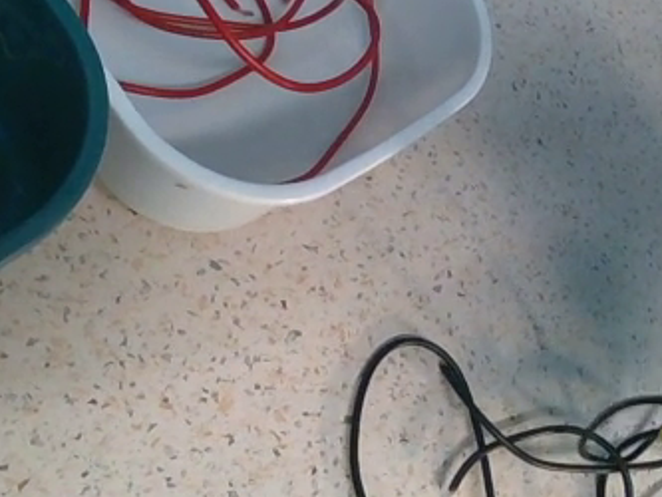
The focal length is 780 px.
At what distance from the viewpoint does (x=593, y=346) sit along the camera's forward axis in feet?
1.168

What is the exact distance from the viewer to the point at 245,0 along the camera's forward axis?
1.057 feet

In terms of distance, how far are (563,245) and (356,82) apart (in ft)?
0.419

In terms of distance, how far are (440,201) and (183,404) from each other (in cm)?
14.5

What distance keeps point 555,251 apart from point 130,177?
211 mm

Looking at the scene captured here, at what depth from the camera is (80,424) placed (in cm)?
24.4

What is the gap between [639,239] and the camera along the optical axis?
39.6 centimetres

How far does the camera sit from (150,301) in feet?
0.873

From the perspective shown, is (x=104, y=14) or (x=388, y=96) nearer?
(x=104, y=14)

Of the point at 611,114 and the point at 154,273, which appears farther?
the point at 611,114

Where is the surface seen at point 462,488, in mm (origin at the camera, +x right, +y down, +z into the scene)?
(50, 91, 299)

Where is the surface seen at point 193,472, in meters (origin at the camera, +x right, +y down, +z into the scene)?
(-0.044, 0.072, 0.255)

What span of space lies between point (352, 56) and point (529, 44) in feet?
0.404

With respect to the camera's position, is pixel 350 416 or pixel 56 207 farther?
pixel 350 416

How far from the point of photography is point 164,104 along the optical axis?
0.288 m

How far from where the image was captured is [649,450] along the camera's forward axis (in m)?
0.350

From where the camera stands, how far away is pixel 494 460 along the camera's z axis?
0.310 meters

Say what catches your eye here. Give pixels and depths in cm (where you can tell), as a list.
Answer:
- beige table [219, 386]: 26.8 cm
- teal tub [20, 158]: 24.8 cm
- black cable [603, 466]
- white tub [422, 28]: 31.6 cm
